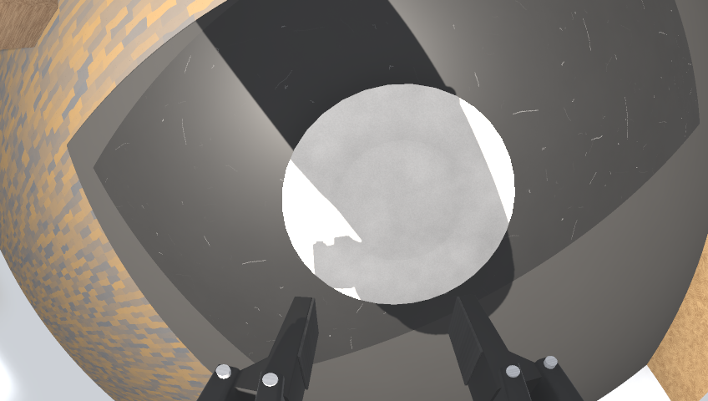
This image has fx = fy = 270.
The distance between the lens and the plate @ (398, 194) is 17cm.
In the depth comparison of the spot at pixel (163, 282) and the spot at pixel (502, 178), the closer one is the spot at pixel (502, 178).
The nearer to the camera, of the spot at pixel (598, 302) and the spot at pixel (590, 123), is the spot at pixel (590, 123).
Measured in 3D, the distance from the spot at pixel (502, 178) to the plate @ (398, 194) is 7cm.
Seen from the camera, the spot at pixel (454, 186) lies at a depth of 17cm.
As for the spot at pixel (113, 318) and the spot at pixel (437, 230), the farther away is the spot at pixel (113, 318).
